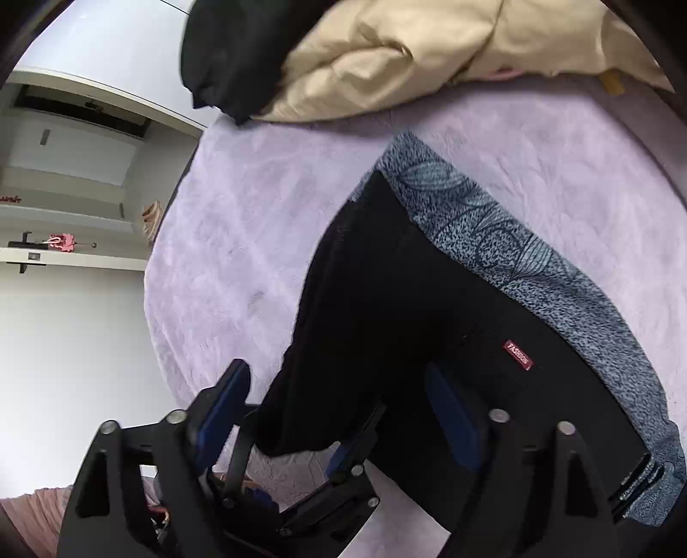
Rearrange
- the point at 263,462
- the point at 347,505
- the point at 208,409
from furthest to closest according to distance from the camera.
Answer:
the point at 263,462 > the point at 347,505 > the point at 208,409

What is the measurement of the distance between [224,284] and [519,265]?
23.1 cm

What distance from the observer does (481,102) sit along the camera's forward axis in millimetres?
127

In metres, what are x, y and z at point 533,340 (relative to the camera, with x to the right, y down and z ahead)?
(0.110, 0.027, 0.114)

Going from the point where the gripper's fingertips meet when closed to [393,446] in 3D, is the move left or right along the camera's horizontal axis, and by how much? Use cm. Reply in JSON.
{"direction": "right", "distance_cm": 3.5}

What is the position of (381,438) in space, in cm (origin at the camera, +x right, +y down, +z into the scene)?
(2.9, 9.5, 14.8)

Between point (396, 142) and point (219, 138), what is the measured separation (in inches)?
8.62

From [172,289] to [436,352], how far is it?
290 mm

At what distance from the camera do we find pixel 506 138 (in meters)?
0.123

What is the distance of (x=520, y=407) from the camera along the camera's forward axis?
11.3 cm

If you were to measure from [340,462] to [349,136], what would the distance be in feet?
0.709

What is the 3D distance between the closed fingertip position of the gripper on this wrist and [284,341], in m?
0.078

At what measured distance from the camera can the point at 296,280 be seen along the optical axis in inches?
7.57

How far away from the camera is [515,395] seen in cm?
11.5

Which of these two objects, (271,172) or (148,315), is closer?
(271,172)

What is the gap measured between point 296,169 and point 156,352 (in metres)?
0.295

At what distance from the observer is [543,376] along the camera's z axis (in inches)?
4.28

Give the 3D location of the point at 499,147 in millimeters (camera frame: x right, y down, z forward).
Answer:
(105, -93, 127)

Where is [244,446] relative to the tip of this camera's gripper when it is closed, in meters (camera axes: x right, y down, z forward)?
(-0.045, 0.038, -0.025)

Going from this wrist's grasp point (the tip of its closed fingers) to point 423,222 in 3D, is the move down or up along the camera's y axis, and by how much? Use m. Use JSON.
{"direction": "up", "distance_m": 0.076}

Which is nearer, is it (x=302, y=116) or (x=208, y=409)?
(x=208, y=409)

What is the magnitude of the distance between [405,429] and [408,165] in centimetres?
16.7

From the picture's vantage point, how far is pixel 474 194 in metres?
0.134

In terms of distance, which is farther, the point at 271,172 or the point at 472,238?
the point at 271,172

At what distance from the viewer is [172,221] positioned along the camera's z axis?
0.939ft

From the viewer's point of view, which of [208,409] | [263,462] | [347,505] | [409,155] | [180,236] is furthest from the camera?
[180,236]

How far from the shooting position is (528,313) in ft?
0.385
